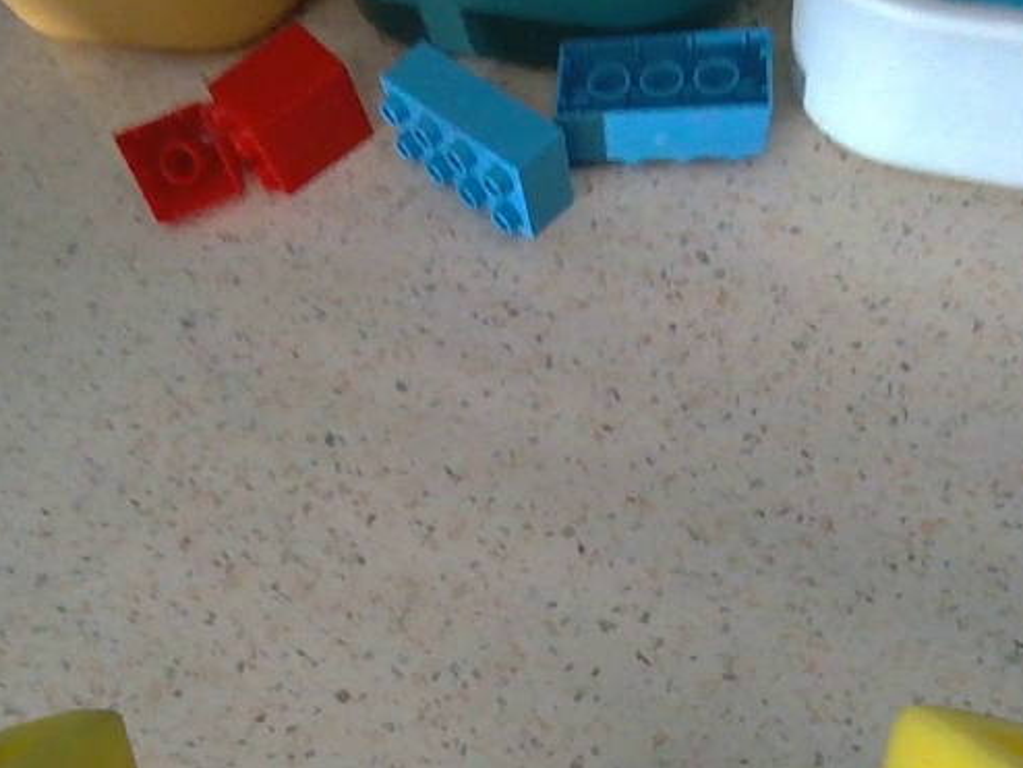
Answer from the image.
- The blue brick located at (479, 141) — real length? Round it.
- 7 cm
- Hey, how wide's the long light-blue plastic brick located at (659, 98)? Round it.
- 4 cm
- how far apart the long light-blue plastic brick located at (659, 98) and the blue brick located at (479, 141)
Round it.
- 6 cm
- Estimate depth: the long light-blue plastic brick located at (659, 98). Round it.
- 24 cm
- What's the real length of the long light-blue plastic brick located at (659, 98), longest dimension? Round it.
- 6 cm
